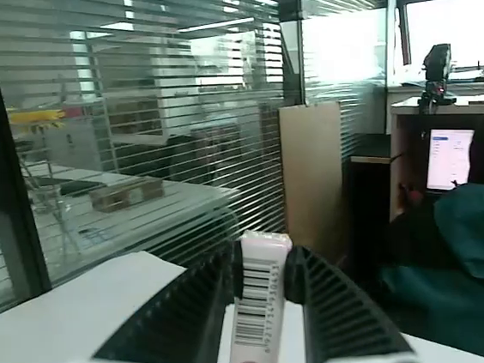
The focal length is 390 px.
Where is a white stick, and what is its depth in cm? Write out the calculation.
Position in the image: (256, 321)
Edge pixels: (233, 316), (282, 321)
Apparent span = √((282 - 233)² + (321 - 316)²) = 49 px
True span ≈ 1.7 cm
Distance from the camera = focal length × true span / apparent span = 390 × 1.7 / 49 = 13.5 cm
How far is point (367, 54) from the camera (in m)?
1.606
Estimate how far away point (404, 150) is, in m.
1.170
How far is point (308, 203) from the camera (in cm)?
124.7
